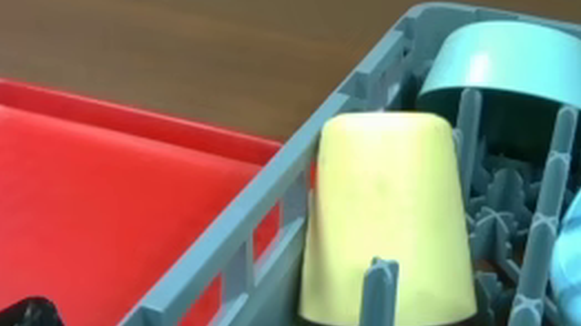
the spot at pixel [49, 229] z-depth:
0.430 m
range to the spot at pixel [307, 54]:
0.646 m
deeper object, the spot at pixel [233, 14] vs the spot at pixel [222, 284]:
The spot at pixel [233, 14]
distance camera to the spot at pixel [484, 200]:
0.424 m
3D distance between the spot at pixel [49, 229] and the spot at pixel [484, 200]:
0.246 m
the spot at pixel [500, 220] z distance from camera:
0.393 m
